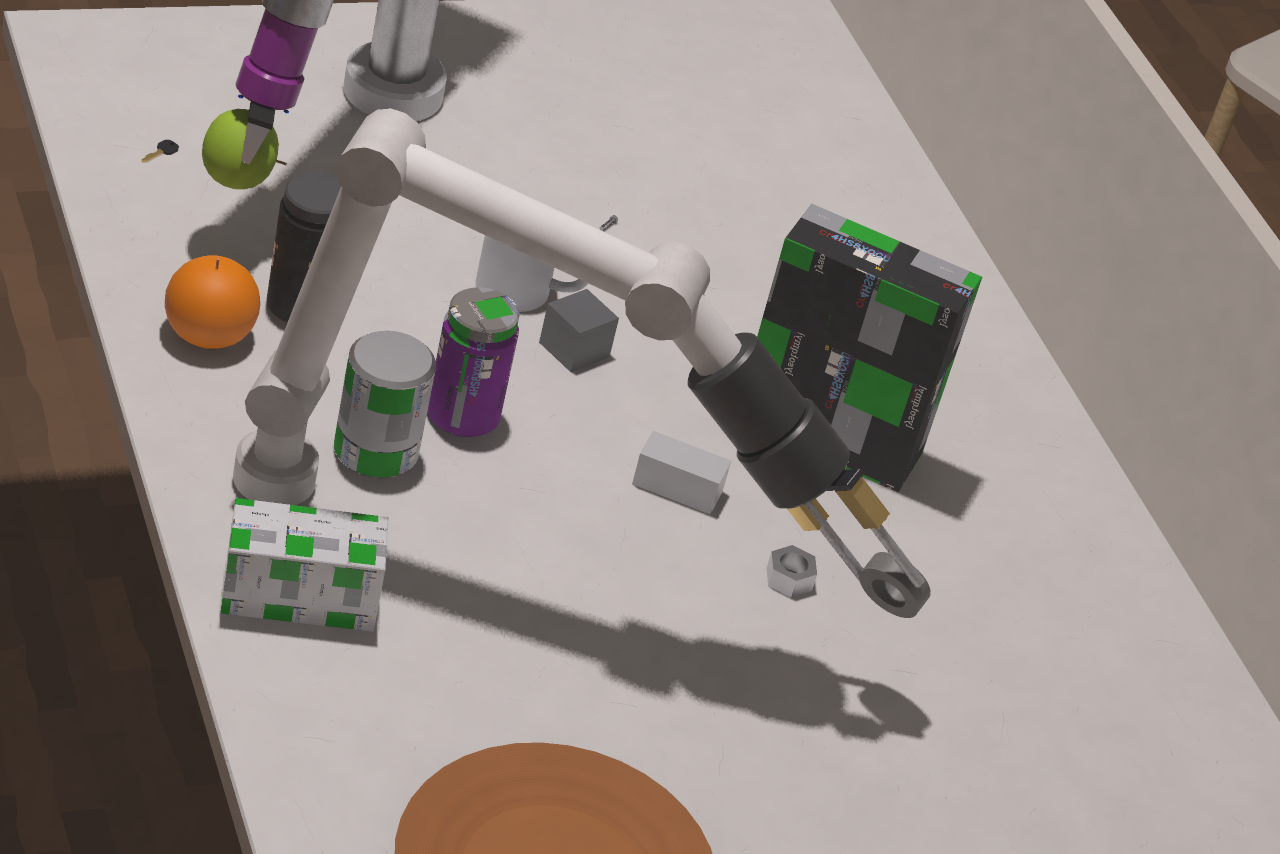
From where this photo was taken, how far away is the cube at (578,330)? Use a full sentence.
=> The scene depth at the cube at (578,330) is 270 cm.
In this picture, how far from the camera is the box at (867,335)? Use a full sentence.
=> In this image, the depth of the box at (867,335) is roughly 260 cm.
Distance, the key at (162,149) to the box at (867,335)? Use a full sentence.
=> The real-world distance between the key at (162,149) and the box at (867,335) is approximately 72 cm.
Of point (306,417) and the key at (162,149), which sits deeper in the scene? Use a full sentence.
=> Of the pair point (306,417) and the key at (162,149), the one farther out is the key at (162,149).
